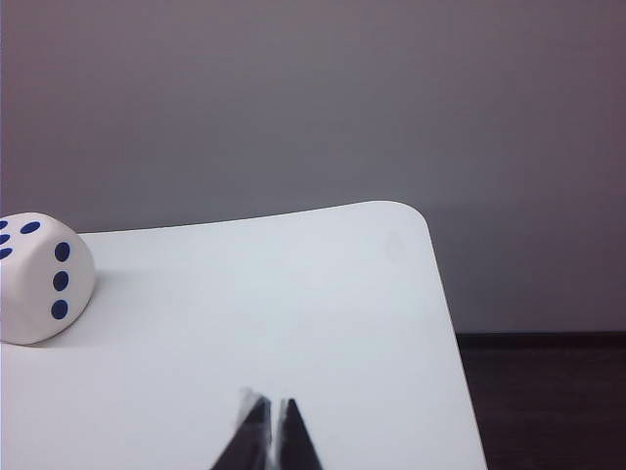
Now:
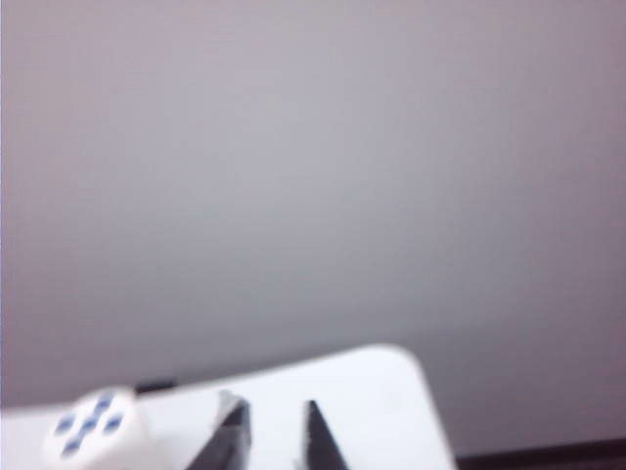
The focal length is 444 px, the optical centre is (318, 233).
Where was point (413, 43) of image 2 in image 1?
out of view
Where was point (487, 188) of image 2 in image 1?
[542, 35]
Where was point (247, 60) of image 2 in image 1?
out of view
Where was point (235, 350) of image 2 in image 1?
[236, 200]
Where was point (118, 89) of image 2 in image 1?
out of view
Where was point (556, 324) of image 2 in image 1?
[580, 206]
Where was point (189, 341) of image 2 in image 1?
[189, 186]
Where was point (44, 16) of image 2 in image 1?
out of view
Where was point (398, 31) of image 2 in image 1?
out of view
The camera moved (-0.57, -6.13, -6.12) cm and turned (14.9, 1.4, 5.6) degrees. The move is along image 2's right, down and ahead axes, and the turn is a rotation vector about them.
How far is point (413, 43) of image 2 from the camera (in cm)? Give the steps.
In image 1: out of view, so can't triangulate
Estimated depth ~ 67.5 cm
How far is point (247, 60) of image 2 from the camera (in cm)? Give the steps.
In image 1: out of view, so can't triangulate
Estimated depth ~ 68.5 cm
